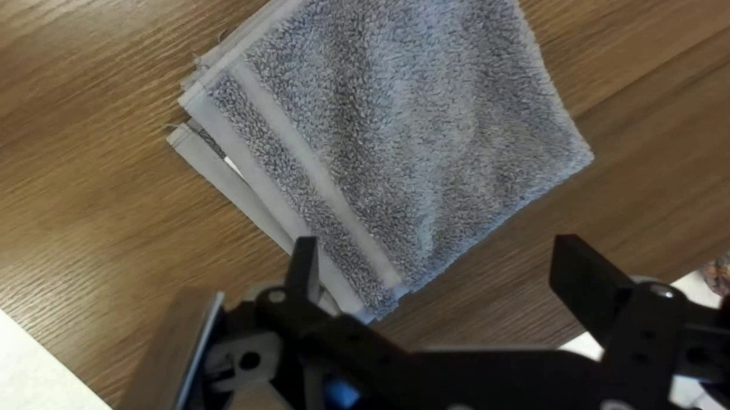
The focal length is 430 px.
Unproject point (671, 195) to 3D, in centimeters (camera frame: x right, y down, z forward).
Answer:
(20.0, -0.6, 28.4)

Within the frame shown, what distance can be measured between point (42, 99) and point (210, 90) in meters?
0.08

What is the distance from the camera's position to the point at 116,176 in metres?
0.23

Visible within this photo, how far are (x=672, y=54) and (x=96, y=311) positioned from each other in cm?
36.7

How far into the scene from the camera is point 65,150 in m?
0.22

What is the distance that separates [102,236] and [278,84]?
13.0 cm

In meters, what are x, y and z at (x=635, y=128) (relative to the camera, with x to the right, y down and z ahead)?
(0.165, -0.047, 0.265)

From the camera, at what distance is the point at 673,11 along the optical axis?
0.24m

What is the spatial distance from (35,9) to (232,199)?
0.405ft

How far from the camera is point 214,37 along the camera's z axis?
21.3 cm

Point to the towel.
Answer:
[411, 126]

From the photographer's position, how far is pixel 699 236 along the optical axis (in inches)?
11.70

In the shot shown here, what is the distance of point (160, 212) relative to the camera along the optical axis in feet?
0.78

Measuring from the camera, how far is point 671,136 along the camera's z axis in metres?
0.27

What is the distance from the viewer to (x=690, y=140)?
10.73 inches
